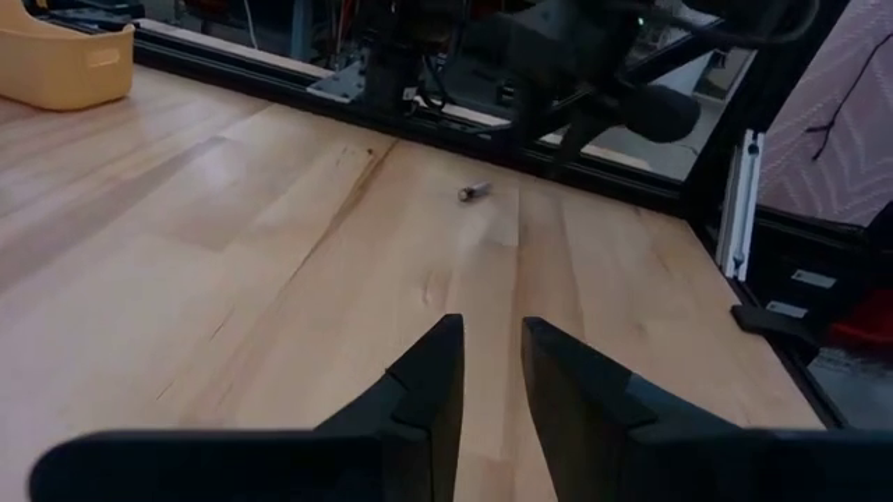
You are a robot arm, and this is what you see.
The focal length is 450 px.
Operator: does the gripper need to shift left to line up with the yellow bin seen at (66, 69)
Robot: Yep.
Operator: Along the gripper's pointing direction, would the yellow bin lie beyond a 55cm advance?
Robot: Nope.
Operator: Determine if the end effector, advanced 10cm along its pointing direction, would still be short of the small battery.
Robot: Yep.
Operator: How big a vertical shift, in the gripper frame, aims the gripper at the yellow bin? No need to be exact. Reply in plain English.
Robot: Move 7cm up.
